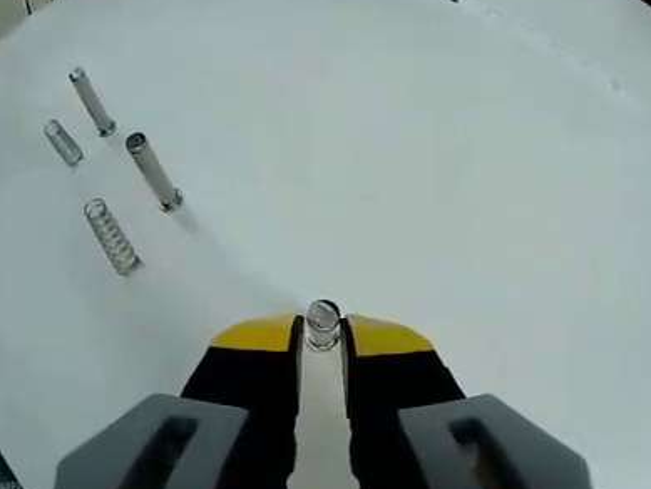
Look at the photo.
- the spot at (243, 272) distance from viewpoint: 18.9 cm
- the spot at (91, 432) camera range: 14.0 cm
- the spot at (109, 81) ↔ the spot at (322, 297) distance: 27.4 cm
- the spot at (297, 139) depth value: 23.3 cm
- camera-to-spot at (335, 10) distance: 32.3 cm
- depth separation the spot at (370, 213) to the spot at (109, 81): 5.1 cm
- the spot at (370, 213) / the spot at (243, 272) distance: 8.1 cm
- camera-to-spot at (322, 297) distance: 18.5 cm
